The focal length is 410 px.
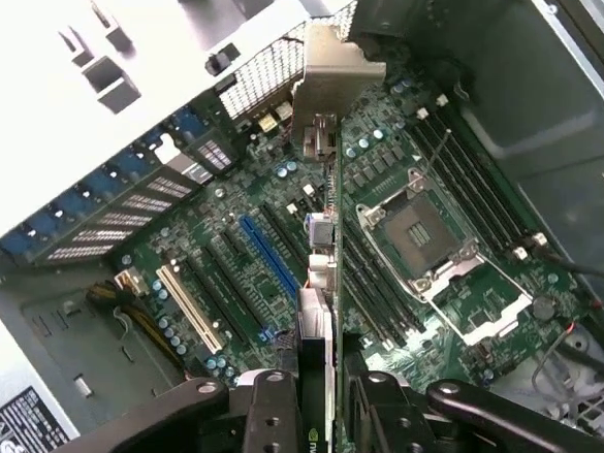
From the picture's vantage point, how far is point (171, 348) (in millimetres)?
346

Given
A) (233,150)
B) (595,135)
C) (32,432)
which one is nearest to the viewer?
(32,432)

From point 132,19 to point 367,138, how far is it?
24.5cm

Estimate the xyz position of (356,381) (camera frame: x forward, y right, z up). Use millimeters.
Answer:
(111, 15, -42)

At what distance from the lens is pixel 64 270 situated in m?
0.287

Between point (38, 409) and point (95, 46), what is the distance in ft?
1.030

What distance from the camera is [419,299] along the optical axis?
35.1 cm

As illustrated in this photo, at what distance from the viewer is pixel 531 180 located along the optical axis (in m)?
0.330

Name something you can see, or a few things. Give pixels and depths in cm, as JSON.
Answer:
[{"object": "CPU socket", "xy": [419, 232], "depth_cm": 35.4}, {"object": "gpu", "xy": [319, 321], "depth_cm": 14.0}]

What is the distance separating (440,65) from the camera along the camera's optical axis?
338 millimetres

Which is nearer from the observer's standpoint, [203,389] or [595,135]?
[203,389]

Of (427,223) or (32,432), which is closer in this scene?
(32,432)

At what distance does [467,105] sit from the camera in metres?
0.348

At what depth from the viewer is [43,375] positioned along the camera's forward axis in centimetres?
21.1

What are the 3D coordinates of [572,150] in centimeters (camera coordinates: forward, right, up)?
(26.8, 17.8, 5.0)

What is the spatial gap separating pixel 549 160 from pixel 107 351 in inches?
13.45

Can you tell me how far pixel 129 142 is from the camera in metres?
0.205
